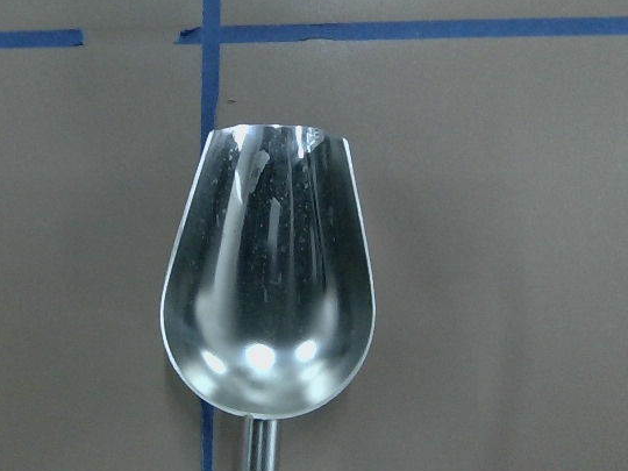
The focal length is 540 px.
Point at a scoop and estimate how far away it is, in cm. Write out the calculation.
Position in the image: (268, 306)
Opposite edges: (161, 319), (373, 319)
Size in the image = 373 - 161 = 212 px
Real size ≈ 10.7 cm
Distance = focal length · real size / size in the image = 540 · 10.7 / 212 = 27.3 cm
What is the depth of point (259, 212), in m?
0.27
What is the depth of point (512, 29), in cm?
28.8
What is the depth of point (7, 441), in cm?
29.2
